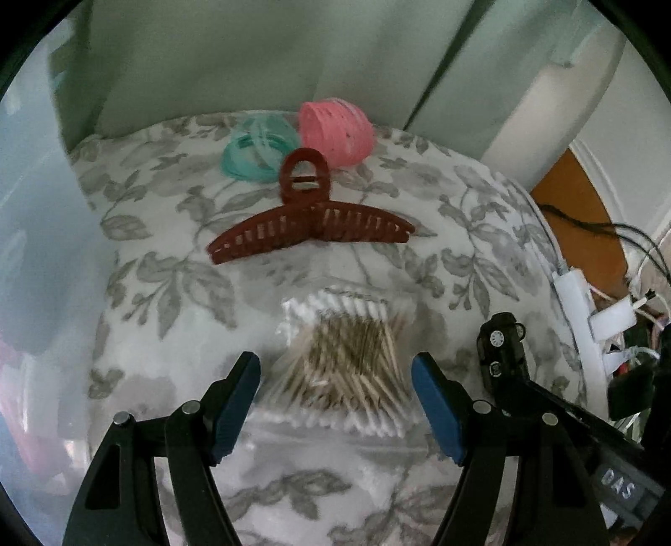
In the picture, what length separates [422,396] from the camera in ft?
0.322

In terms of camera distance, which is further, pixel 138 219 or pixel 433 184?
pixel 433 184

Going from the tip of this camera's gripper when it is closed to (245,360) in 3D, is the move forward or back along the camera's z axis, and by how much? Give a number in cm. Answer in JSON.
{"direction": "back", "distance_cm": 2.6}

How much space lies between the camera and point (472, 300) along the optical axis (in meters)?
0.167

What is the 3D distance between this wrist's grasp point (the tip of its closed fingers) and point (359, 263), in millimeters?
63

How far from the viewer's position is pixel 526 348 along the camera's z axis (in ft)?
0.514

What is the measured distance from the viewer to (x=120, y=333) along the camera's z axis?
0.370ft

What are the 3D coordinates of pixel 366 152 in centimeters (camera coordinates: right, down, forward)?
(2.7, -11.0, 18.7)

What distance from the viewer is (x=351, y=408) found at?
0.104 metres

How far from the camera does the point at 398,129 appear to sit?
0.245 meters

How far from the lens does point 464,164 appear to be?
0.865 feet

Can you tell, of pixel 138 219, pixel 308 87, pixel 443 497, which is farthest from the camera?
pixel 308 87

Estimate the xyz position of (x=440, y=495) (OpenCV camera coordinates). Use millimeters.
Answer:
(61, 117, 101)

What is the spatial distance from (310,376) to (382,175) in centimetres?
18.3

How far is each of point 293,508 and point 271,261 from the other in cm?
13.9

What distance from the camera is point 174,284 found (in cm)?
13.4

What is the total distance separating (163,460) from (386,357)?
12.7 centimetres

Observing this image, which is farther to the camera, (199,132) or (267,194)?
(199,132)

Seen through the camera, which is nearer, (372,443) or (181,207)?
(372,443)

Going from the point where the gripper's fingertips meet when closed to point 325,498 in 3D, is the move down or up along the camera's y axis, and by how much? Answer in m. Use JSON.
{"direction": "down", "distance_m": 0.068}

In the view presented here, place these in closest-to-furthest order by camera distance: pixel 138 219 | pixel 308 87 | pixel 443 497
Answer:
pixel 443 497, pixel 138 219, pixel 308 87

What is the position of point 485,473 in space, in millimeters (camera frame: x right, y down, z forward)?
(39, 47, 44)

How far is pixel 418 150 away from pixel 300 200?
183 mm

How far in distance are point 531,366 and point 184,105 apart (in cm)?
40.9

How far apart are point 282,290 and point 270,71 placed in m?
0.213

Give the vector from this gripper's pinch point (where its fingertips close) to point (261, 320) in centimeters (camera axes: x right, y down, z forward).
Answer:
(-3.9, -1.8, 0.4)

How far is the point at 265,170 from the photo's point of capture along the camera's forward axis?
17.7cm
